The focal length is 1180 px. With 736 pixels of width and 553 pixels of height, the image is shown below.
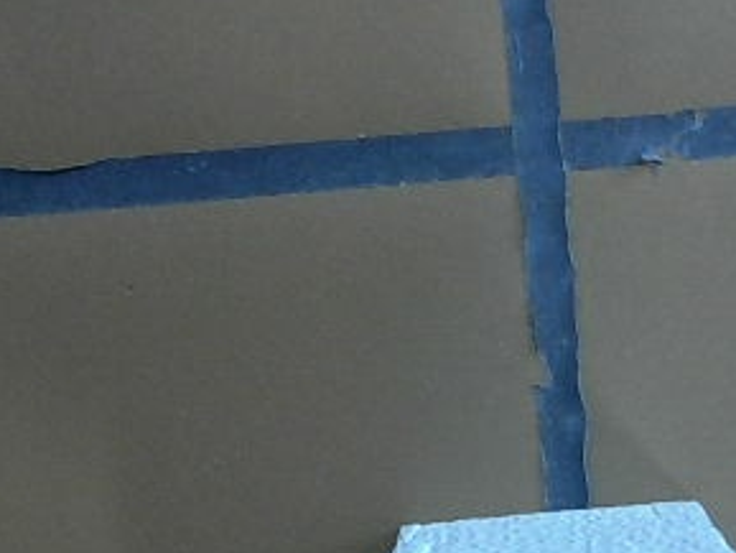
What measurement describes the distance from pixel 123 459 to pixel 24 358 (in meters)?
0.028

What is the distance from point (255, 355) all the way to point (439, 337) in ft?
0.120

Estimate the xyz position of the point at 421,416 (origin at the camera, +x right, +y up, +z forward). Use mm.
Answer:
(11, -28, 238)

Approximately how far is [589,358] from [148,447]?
90 millimetres

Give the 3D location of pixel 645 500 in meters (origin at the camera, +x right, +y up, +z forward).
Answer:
(0.056, -0.045, 0.234)

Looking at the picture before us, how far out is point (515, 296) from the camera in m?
0.235

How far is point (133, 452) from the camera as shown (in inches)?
9.62

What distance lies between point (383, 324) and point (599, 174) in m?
0.053

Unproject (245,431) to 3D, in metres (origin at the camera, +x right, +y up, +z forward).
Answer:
(-0.024, -0.031, 0.242)

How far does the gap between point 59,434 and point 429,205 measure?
8.6 centimetres

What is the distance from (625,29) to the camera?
23.0 cm

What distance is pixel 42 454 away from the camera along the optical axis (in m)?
0.246

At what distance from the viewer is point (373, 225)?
0.778 feet

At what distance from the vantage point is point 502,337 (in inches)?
9.27

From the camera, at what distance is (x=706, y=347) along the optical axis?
0.231m

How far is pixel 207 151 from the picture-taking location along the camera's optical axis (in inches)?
9.43

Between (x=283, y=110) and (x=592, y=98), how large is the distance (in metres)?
0.061

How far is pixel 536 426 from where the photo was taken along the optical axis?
236 mm
